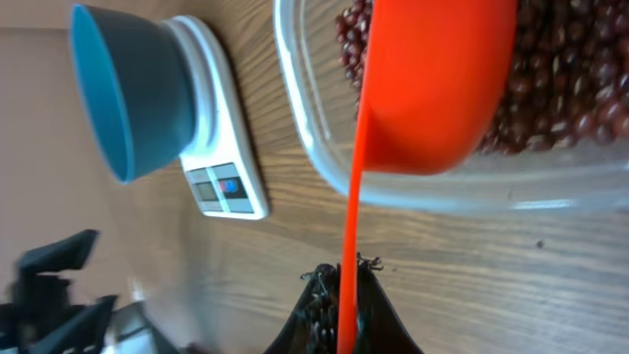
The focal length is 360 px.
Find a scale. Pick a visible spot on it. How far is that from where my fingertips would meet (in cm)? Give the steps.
Where the fingertips would meet: pixel (351, 284), depth ≈ 9.5 cm
Scale: pixel (216, 158), depth ≈ 37.4 cm
Forward = object depth − fingertip depth = 37.4 − 9.5 = 27.9 cm
Right of the fingertips ≈ -14.1 cm
Down from the fingertips ≈ -2.8 cm
Distance = √(forward² + right² + down²) = √(27.9² + (-14.1)² + (-2.8)²) = 31.4 cm
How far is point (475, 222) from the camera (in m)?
0.20
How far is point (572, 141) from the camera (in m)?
0.12
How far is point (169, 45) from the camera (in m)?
0.32
